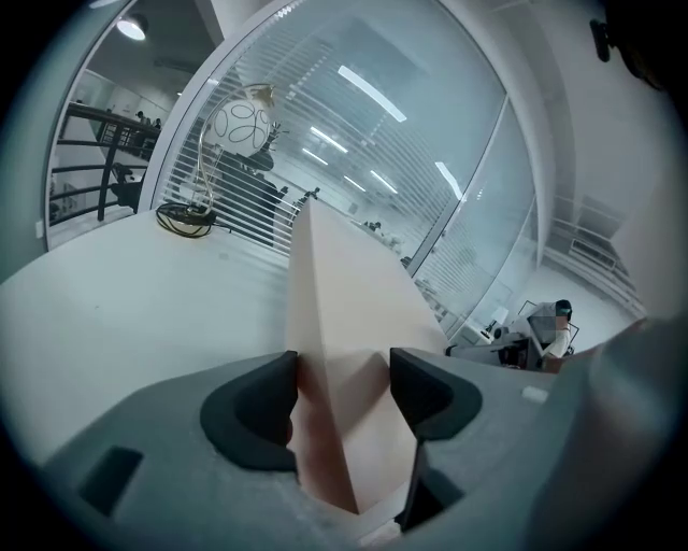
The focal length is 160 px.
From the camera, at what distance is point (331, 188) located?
526 millimetres

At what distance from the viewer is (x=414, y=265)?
30.98 inches

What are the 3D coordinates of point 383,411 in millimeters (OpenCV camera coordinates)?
(22, 80, 75)

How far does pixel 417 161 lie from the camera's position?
56.4 cm

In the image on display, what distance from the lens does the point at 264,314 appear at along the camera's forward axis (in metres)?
0.27

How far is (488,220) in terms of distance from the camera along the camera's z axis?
0.82m

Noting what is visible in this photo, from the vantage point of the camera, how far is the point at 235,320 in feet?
0.71

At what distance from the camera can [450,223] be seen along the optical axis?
2.348 ft

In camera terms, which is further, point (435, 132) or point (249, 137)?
point (435, 132)

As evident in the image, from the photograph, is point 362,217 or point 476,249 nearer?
point 362,217

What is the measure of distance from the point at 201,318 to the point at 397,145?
2.498 feet

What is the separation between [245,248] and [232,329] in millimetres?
298

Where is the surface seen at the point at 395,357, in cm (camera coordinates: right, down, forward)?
(2.9, 4.9, 8.5)

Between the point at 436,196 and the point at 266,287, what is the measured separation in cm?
79.1

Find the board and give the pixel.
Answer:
(338, 313)

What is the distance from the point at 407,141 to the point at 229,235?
28.70 inches

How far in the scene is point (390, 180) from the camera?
1.891 ft

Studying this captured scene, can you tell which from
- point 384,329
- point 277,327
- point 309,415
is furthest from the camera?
point 277,327
